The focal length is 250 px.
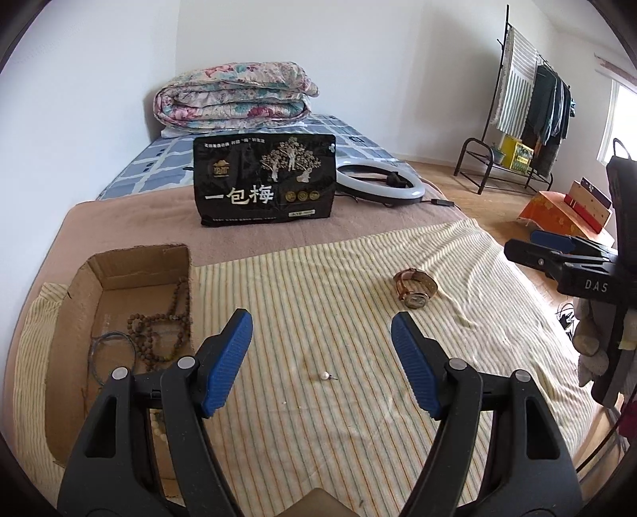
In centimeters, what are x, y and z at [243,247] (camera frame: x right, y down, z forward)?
(-11.5, -0.5, 36.1)

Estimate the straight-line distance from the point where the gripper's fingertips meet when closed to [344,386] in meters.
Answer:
0.135

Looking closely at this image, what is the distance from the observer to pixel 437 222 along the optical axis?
48.3cm

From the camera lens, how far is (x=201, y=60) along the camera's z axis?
3.291 ft

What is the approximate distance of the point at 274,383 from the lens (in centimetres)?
21.2

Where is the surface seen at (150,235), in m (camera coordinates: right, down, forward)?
(-0.296, -0.027, 0.356)

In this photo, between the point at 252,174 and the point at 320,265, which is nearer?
the point at 320,265

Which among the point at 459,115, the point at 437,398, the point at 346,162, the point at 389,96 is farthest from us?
the point at 459,115

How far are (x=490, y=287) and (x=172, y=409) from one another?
445 millimetres

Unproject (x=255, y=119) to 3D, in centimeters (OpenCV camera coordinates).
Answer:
(-28.8, -59.7, 97.1)

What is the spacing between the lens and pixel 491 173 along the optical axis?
6.358 feet

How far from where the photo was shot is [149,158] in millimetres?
695

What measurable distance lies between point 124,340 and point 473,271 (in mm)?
525

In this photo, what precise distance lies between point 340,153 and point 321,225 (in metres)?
0.469

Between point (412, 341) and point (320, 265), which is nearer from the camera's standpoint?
point (412, 341)

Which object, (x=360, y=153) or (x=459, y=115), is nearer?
(x=360, y=153)

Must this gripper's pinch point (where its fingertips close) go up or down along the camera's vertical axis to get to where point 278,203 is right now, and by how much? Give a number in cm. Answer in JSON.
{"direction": "up", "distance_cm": 11.4}

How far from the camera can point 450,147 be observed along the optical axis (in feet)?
6.111

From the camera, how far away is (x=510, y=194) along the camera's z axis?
1.788m

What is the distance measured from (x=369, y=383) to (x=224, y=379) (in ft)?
0.622

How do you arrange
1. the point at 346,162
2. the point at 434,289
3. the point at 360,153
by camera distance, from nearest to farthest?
the point at 434,289, the point at 346,162, the point at 360,153

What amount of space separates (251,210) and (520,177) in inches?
121.48

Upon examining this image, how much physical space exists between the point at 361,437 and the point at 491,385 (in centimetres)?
17.3

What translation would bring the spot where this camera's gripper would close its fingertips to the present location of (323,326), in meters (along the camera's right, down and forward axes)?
(0.005, 0.051, 0.141)

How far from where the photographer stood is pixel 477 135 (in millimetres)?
1808

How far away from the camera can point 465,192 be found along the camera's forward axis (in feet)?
5.080

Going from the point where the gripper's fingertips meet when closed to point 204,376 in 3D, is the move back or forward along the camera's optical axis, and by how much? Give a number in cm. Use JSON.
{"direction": "back", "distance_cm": 6.3}
